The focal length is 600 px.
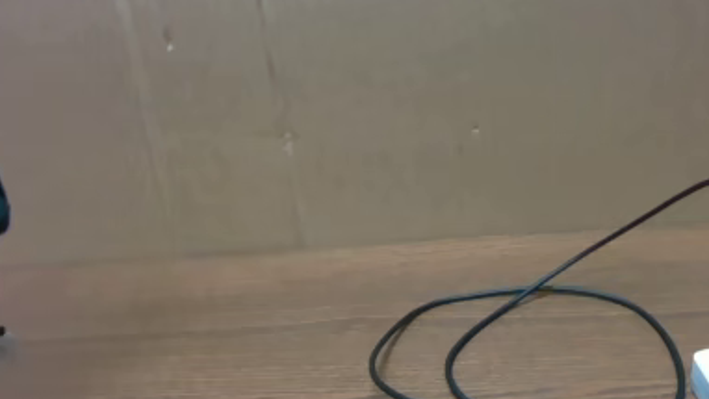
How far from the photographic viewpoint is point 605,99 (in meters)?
0.543

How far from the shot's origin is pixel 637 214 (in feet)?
1.874

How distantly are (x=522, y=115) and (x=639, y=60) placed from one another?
113 mm

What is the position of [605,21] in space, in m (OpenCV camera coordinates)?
(0.222, -0.157, 0.524)

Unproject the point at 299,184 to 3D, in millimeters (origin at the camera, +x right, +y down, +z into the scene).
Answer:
(-54, -14, 628)

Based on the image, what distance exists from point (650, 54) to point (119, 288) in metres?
0.558

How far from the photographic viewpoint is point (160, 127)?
25.07 inches

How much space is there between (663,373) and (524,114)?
28.0cm

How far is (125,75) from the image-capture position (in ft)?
2.054

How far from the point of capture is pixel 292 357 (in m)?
0.459

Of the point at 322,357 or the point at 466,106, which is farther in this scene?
the point at 466,106

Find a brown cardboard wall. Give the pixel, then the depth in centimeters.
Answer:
(476, 67), 55.8 centimeters

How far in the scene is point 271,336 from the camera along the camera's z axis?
1.612 feet

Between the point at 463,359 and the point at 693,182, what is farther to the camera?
the point at 693,182

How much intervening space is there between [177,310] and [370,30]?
1.023 feet

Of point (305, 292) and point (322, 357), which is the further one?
point (305, 292)

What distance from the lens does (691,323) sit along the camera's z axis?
409mm

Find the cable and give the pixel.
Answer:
(574, 292)

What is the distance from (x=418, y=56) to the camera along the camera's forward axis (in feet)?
1.853
